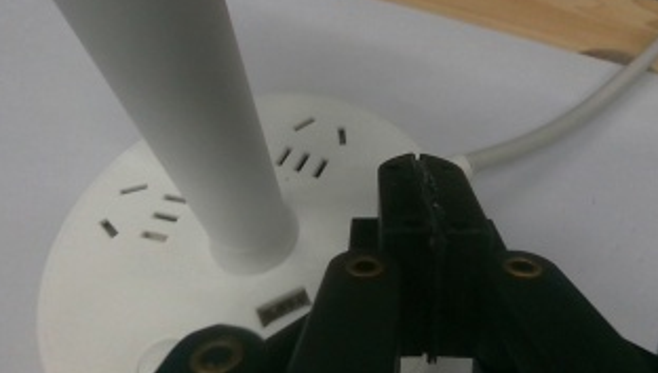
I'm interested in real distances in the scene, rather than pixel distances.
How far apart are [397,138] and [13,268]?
5.44 inches

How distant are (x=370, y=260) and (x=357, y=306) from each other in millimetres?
11

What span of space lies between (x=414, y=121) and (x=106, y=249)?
0.121 meters

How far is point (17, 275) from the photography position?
166mm

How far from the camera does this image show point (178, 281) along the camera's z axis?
125mm

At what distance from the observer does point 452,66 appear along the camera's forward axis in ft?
0.681

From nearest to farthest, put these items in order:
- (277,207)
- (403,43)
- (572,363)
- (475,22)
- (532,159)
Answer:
(572,363), (277,207), (532,159), (403,43), (475,22)

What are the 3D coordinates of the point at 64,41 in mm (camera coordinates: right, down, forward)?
(-134, -75, 243)

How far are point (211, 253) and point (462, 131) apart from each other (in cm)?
11.2

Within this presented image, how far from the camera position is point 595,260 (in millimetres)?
147

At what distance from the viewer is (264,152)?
0.336ft

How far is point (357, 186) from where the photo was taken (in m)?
0.136

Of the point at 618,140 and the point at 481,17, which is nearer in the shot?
the point at 618,140

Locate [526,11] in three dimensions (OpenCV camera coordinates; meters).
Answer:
(0.119, -0.105, 0.262)

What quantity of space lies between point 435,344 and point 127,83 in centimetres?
6.4

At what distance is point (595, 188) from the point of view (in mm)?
162

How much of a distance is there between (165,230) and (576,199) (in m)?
0.139

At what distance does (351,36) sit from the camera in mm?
226

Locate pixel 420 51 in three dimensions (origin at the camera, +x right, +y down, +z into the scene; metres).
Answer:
(0.044, -0.065, 0.215)

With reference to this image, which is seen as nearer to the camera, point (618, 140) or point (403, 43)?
point (618, 140)

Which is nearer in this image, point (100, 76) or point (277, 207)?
point (277, 207)

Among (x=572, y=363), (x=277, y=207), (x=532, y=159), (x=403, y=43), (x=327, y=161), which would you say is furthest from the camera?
(x=403, y=43)

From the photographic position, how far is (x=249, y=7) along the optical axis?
0.248m
